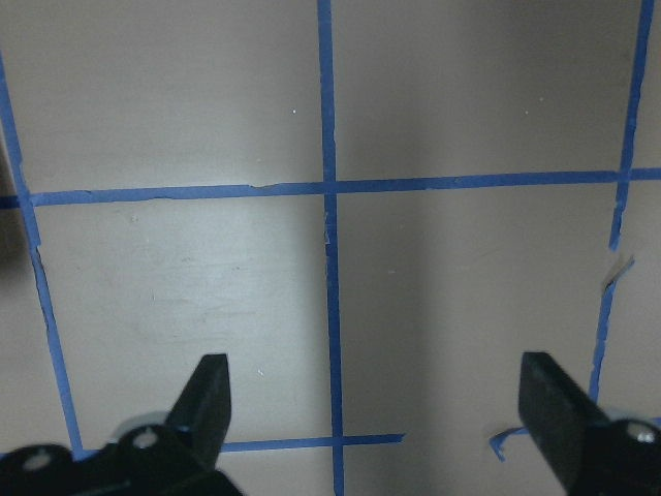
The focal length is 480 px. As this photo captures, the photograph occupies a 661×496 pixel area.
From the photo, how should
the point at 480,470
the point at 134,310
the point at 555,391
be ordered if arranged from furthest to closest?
the point at 480,470
the point at 134,310
the point at 555,391

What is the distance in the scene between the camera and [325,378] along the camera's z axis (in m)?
0.431

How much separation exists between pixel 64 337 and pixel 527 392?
39.5cm

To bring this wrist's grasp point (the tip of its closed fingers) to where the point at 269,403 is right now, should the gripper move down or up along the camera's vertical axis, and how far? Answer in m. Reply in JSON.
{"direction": "down", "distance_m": 0.103}

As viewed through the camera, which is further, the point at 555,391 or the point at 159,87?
the point at 159,87

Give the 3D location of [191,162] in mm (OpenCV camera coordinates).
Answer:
(-114, -64, 373)

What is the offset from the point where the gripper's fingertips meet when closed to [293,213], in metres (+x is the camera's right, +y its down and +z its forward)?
(-0.048, -0.065, 0.228)

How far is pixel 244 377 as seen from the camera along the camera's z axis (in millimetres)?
427

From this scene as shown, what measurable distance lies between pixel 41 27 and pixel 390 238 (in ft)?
0.981

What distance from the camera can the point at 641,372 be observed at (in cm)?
44.1

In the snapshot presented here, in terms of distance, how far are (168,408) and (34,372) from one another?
4.63 inches

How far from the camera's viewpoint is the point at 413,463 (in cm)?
46.0

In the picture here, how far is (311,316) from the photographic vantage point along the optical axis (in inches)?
16.27

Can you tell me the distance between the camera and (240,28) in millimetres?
348

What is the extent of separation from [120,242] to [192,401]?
30.9 cm

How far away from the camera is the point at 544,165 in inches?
15.15

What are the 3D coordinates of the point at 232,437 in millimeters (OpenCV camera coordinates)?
(-98, 176, 444)

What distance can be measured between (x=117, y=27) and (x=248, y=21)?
9.3 centimetres

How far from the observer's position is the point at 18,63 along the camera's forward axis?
0.346 m

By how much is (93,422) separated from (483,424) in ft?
1.168

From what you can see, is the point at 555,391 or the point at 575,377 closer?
the point at 555,391

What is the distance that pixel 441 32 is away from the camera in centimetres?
35.4

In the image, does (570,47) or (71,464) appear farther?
(570,47)

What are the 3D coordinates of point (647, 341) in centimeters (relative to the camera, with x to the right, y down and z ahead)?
(27.7, 8.6, 43.2)

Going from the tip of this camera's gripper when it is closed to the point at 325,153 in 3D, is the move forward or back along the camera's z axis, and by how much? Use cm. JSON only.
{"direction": "forward", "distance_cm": 21.6}

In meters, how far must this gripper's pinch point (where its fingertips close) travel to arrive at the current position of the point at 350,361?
0.275

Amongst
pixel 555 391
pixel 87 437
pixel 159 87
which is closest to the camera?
pixel 555 391
